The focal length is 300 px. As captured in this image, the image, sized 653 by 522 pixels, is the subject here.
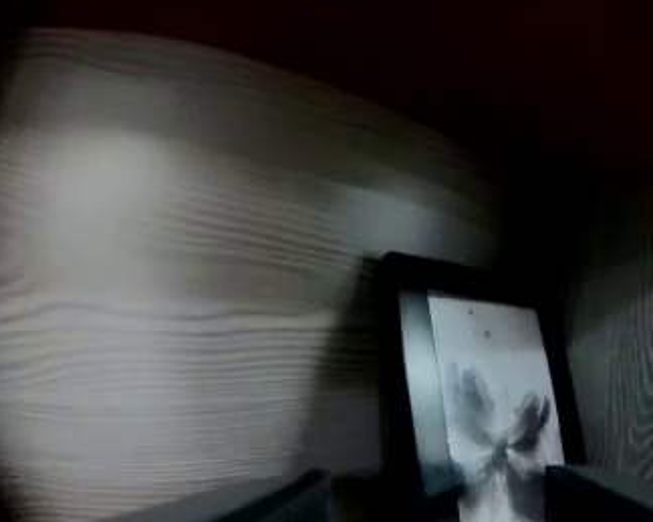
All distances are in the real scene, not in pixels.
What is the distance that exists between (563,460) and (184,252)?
194 mm

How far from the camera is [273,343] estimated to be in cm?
11.7

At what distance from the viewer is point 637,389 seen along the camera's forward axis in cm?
8.3

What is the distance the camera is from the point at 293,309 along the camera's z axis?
11.9 centimetres

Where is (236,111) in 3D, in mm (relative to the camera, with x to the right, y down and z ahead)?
(-34, -53, 114)

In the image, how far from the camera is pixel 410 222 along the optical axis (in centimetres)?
13.3

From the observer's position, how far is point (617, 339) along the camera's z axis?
0.100m

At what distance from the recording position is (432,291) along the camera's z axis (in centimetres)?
11.3

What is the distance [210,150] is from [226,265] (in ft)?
0.131

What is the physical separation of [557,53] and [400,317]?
0.098 metres

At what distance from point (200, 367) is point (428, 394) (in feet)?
0.268

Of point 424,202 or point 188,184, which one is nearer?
point 188,184

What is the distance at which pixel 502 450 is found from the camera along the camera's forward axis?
0.095 metres

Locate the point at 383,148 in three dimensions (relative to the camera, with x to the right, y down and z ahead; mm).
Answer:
(22, -49, 130)

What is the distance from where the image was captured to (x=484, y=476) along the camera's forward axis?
0.287 feet

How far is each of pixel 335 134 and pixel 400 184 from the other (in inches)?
1.33

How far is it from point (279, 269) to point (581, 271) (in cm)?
15.4

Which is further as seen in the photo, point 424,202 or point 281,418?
point 424,202

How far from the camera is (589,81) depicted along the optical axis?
68 mm

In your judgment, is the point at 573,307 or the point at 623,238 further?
the point at 573,307

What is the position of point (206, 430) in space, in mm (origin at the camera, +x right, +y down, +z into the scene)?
(-48, 58, 105)
